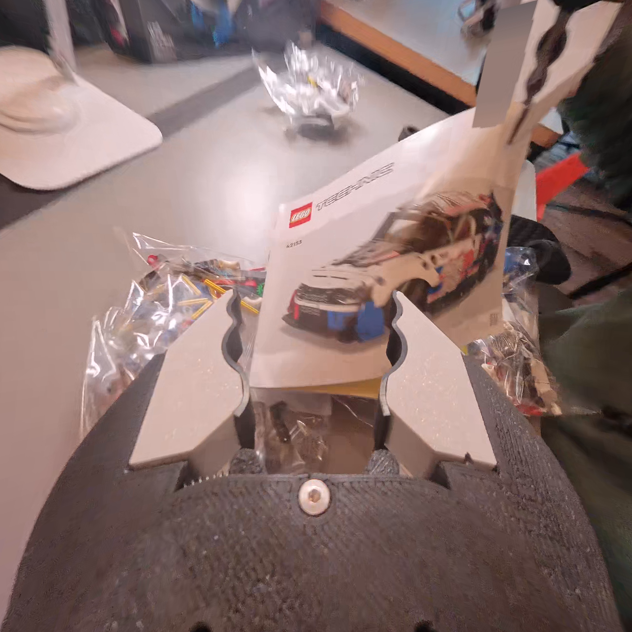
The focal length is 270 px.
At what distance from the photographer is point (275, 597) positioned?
1.54 inches

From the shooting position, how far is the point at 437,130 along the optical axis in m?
0.216

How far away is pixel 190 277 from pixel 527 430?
0.247 meters

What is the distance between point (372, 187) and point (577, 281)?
92.12 inches

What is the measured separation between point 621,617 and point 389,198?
1.222ft

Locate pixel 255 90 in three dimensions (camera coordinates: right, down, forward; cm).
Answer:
(-10.4, -38.7, 45.5)

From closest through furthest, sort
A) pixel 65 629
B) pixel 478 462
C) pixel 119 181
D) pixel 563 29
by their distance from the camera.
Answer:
pixel 65 629 < pixel 478 462 < pixel 563 29 < pixel 119 181

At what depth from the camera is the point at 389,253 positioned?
7.87 inches

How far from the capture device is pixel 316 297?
20.9 cm

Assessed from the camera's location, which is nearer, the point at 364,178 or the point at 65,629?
the point at 65,629

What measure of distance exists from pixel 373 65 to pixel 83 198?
71.0cm

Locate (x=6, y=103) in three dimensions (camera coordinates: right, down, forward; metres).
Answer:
(-0.340, -0.233, 0.291)

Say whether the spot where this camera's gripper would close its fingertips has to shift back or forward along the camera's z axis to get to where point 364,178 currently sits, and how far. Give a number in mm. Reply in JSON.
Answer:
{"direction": "forward", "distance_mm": 85}

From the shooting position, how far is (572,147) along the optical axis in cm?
285.8

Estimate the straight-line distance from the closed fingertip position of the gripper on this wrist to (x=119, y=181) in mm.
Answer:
292

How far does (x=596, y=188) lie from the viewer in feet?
8.750

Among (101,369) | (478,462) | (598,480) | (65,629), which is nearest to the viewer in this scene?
(65,629)

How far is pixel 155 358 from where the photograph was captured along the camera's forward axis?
0.088 meters

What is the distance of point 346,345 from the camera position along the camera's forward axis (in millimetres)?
195

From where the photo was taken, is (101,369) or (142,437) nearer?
(142,437)

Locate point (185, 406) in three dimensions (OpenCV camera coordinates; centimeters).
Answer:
(-3.5, 2.4, 7.2)

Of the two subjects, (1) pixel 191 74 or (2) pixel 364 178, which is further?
(1) pixel 191 74

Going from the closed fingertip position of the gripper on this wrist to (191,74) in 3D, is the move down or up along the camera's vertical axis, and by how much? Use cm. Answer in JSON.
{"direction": "up", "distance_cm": 37.3}

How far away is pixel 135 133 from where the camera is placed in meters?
0.328

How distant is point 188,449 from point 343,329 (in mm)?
145

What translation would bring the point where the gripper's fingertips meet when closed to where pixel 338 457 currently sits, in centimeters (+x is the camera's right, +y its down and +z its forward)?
(1.9, 13.4, 7.2)

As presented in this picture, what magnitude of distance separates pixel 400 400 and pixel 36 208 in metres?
0.364
